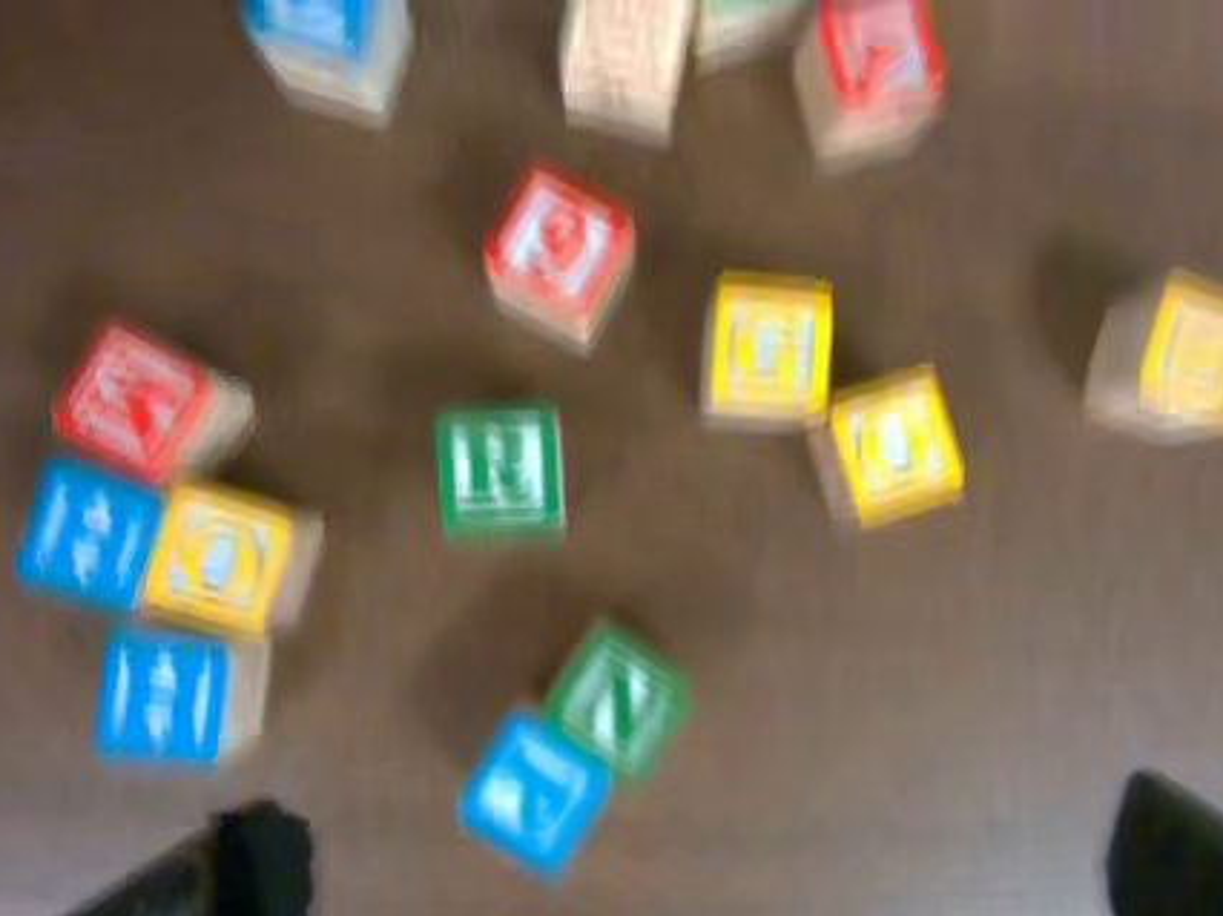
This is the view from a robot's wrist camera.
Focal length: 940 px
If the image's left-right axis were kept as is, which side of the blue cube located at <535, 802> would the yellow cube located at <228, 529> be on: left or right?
Left.
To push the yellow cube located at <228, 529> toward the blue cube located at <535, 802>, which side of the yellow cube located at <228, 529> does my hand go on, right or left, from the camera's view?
Left.
